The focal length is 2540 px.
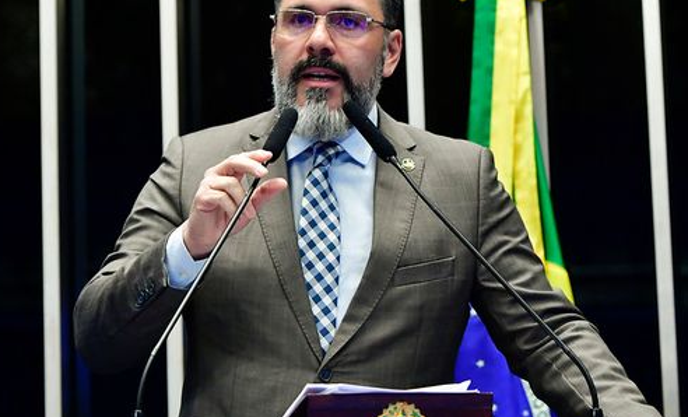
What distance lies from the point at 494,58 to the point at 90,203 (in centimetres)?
138

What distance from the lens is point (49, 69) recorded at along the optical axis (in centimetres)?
775

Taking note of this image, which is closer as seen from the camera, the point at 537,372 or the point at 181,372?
the point at 537,372

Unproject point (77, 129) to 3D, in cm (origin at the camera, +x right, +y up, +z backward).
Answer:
(-82, 24, -785)

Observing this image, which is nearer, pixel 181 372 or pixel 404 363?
pixel 404 363

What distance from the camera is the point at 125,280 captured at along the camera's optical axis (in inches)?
161

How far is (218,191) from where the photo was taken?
3644 millimetres

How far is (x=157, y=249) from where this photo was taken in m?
3.97

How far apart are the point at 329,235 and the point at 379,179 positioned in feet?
0.69

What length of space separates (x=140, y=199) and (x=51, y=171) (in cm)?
312

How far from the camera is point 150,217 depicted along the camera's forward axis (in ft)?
14.9

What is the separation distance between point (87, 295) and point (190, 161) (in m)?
0.52

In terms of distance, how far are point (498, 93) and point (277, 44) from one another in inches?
101

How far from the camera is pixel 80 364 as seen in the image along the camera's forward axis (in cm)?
777

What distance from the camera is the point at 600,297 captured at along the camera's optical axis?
752 cm

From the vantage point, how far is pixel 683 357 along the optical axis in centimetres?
753

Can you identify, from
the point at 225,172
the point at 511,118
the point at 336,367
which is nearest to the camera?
the point at 225,172

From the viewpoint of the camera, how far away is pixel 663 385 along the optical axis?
24.3 ft

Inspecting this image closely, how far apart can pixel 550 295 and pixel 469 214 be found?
0.84 feet

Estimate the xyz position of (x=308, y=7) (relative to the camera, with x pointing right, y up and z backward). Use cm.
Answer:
(-7, 37, -467)

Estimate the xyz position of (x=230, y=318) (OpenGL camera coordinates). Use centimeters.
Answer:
(-20, -19, -441)

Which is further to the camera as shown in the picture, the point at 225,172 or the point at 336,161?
the point at 336,161

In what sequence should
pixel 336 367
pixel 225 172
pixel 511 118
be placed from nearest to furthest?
1. pixel 225 172
2. pixel 336 367
3. pixel 511 118
